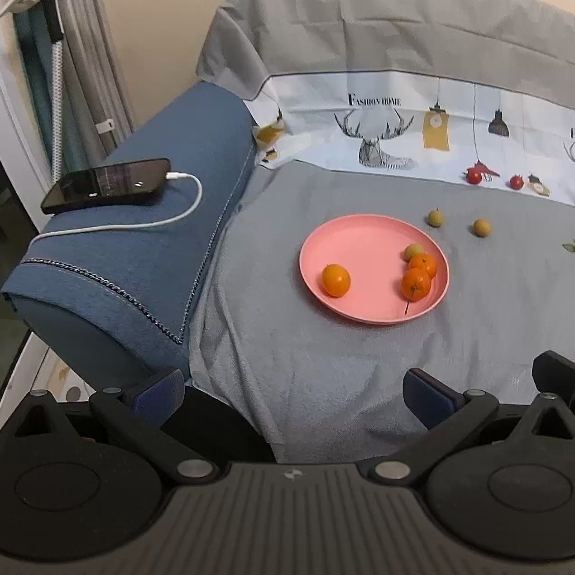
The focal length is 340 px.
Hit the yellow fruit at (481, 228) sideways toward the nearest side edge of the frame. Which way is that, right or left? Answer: Right
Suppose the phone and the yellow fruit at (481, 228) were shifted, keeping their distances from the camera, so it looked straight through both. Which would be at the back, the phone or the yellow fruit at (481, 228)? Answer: The yellow fruit
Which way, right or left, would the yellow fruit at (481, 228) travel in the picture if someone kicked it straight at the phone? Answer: Left
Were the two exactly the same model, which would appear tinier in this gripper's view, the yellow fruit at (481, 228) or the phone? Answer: The yellow fruit
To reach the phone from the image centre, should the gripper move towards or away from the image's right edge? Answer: Away from
